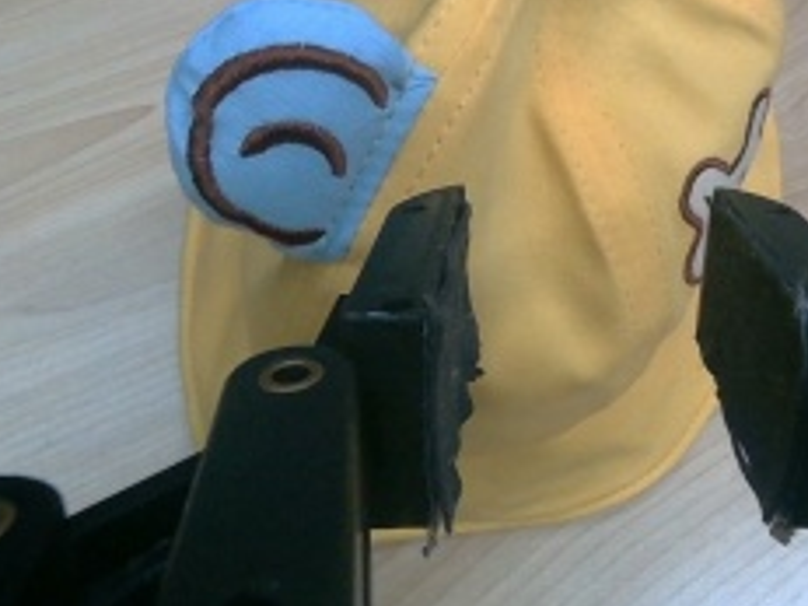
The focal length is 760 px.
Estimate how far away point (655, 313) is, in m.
0.166
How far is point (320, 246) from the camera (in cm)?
13.5
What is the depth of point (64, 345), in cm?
21.7
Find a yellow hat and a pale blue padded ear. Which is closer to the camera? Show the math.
Yellow hat: pixel (557, 22), depth ≈ 15.5 cm
Pale blue padded ear: pixel (299, 89), depth ≈ 11.6 cm
Compare the depths: 11.6 < 15.5
Answer: pale blue padded ear
